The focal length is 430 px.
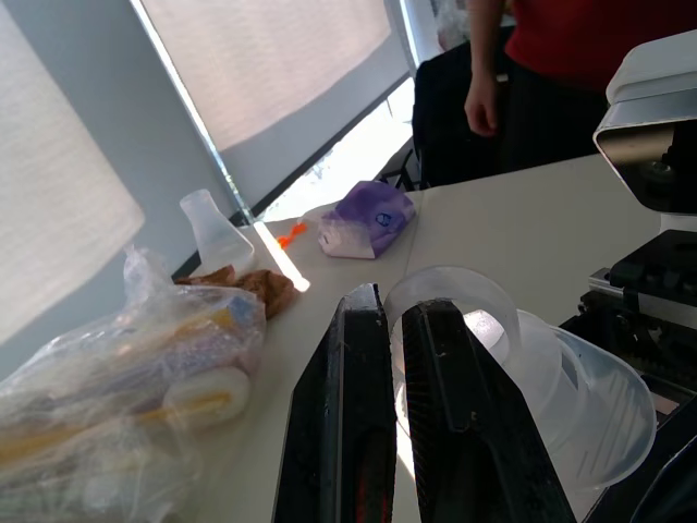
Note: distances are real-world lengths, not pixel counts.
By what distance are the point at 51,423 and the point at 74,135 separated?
0.562 metres

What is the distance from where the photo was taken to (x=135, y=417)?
372mm

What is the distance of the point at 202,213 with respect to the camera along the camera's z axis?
651mm

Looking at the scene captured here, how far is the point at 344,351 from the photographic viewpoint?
0.232ft

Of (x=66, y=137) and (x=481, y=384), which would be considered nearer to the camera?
(x=481, y=384)

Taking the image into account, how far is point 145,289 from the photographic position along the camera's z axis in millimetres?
506

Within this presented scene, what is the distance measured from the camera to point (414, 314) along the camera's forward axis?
8.5cm

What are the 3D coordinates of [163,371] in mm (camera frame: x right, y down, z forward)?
(-175, 104, 408)

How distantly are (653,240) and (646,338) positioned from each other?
1.27 inches

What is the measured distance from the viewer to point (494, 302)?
92 mm

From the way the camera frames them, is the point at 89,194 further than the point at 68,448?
Yes

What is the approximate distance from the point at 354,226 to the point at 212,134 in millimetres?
638

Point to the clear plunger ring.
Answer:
(481, 290)

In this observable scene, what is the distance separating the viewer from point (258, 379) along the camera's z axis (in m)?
0.452

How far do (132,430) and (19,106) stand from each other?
62.6cm

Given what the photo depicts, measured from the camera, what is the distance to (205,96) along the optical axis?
3.354 ft

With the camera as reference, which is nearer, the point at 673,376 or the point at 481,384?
the point at 481,384

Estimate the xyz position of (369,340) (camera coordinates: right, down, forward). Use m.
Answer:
(0.004, 0.013, 0.074)
